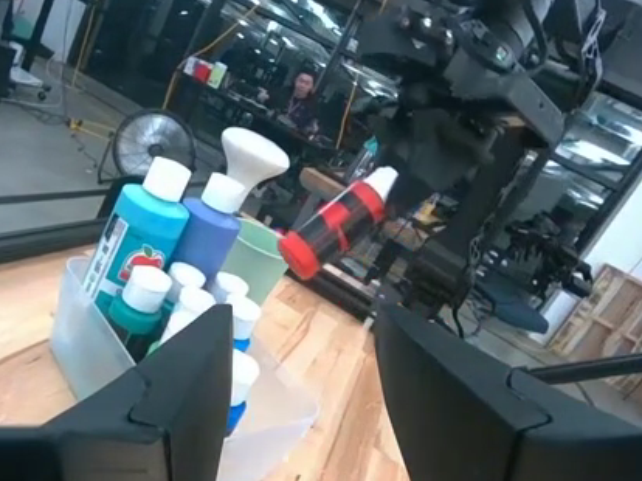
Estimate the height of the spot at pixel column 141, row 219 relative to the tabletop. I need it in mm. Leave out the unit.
127
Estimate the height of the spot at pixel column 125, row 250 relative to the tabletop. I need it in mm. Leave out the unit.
104
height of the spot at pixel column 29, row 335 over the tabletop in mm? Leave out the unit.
0
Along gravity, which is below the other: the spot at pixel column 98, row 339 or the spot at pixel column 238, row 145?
spot at pixel column 98, row 339
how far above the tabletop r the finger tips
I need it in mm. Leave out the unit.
200
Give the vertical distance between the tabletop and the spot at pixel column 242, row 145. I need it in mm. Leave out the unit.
161
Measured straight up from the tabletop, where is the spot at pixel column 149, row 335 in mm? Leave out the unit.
64
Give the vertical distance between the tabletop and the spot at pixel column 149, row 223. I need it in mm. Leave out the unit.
127
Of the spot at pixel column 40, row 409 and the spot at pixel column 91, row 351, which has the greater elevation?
spot at pixel column 91, row 351
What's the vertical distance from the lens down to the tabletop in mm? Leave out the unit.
241
